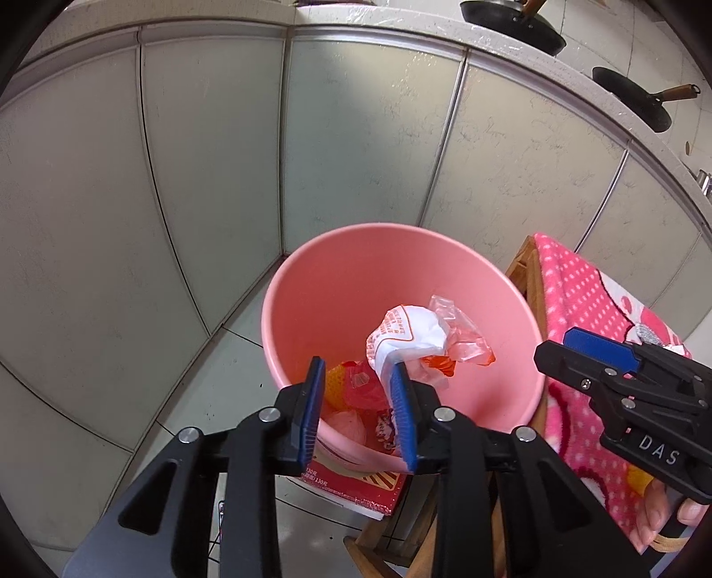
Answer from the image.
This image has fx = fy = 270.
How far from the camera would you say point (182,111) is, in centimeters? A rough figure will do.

about 28 centimeters

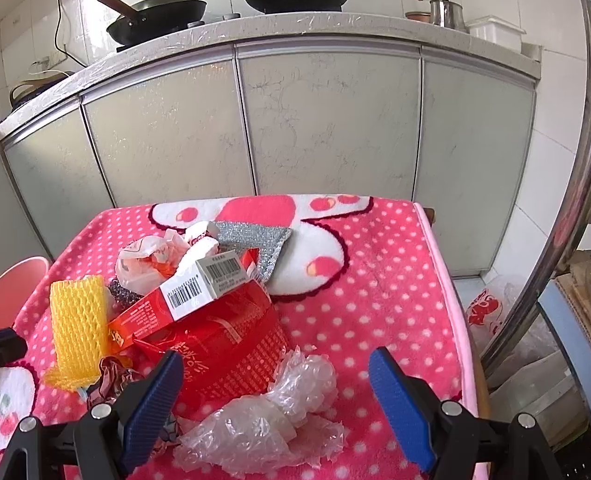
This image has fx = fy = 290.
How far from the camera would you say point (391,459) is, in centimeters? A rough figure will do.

about 12 centimeters

